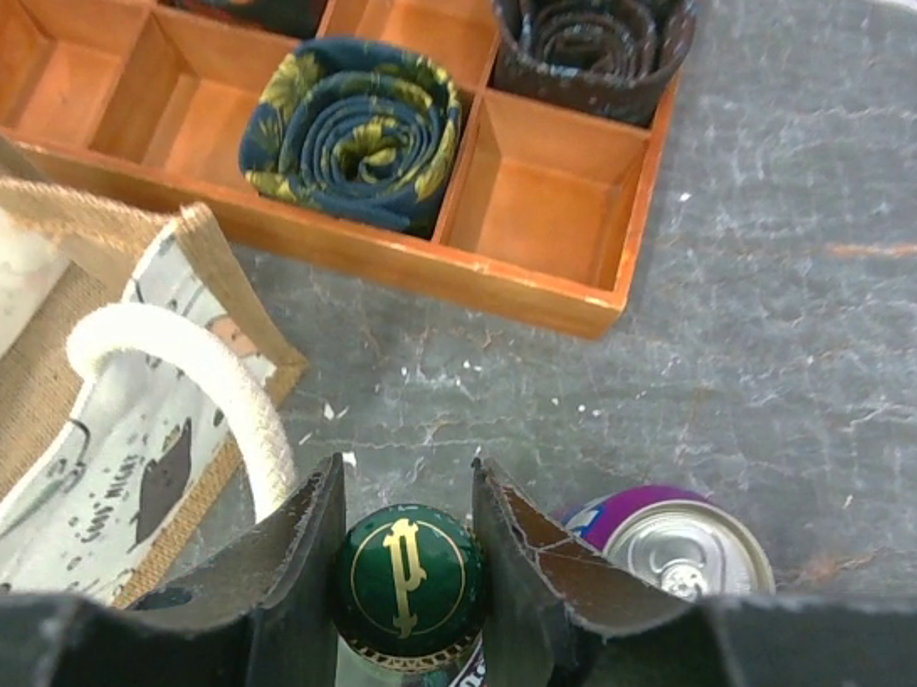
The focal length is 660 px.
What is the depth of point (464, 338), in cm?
33.0
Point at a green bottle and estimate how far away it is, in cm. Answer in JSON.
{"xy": [410, 575], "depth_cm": 11.4}
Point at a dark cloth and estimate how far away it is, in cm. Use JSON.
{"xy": [355, 126], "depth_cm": 31.3}
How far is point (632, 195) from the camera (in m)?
0.303
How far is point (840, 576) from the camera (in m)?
0.307
